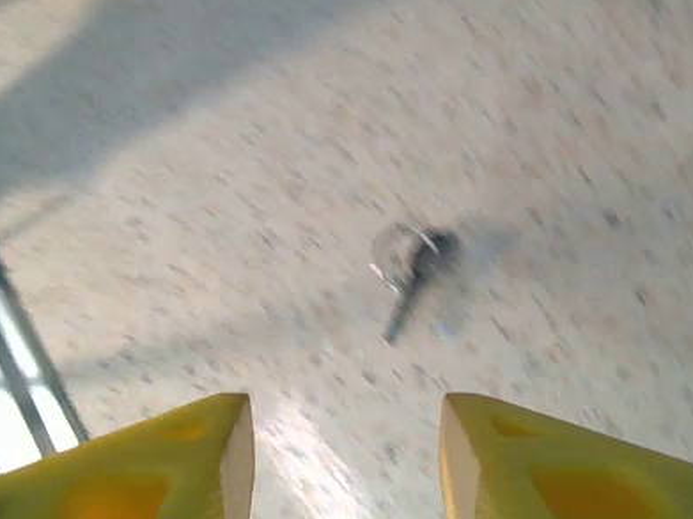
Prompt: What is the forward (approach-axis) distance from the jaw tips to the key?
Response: roughly 5.0 in

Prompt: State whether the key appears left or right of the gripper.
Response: right

